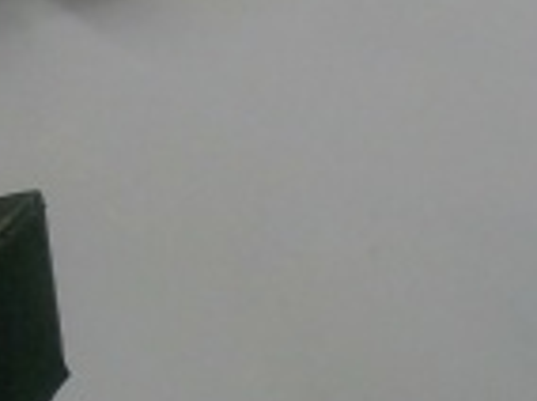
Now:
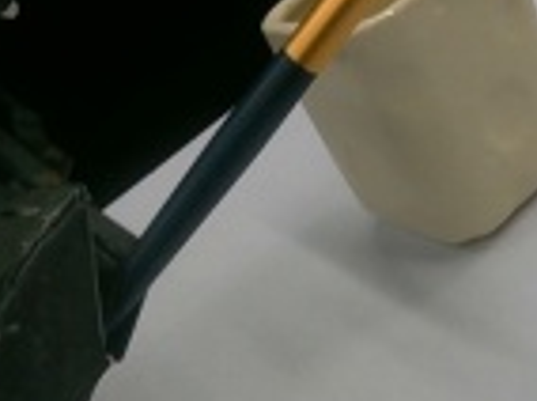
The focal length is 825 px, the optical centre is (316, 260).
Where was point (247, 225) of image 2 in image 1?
out of view
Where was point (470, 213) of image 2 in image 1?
out of view
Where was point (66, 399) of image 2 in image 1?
on the gripper
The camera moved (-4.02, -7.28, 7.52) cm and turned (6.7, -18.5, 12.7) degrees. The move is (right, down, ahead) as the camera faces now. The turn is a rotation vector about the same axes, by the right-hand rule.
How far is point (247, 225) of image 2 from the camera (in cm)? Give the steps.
Same point in image 1: out of view, so can't triangulate
Estimated depth ≈ 43.4 cm
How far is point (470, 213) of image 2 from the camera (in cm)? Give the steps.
Same point in image 1: out of view, so can't triangulate
Estimated depth ≈ 32.2 cm
